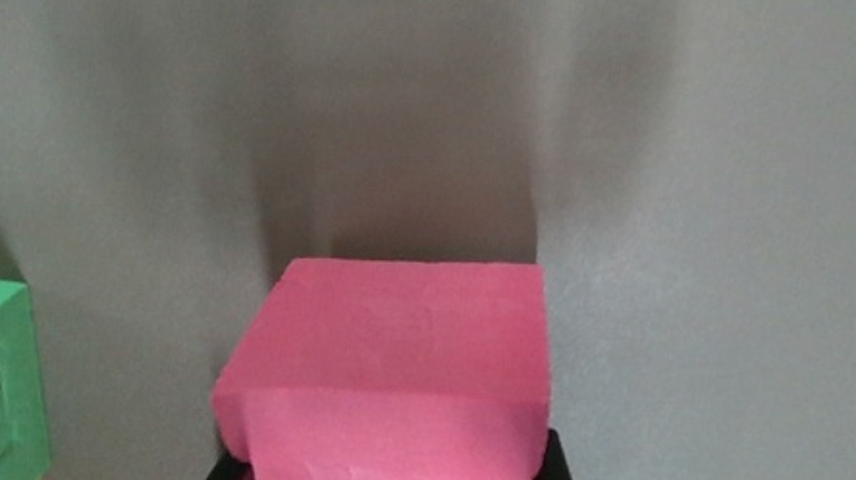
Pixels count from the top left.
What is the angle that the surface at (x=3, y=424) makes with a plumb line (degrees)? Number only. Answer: 1
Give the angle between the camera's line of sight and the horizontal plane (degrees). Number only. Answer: 67
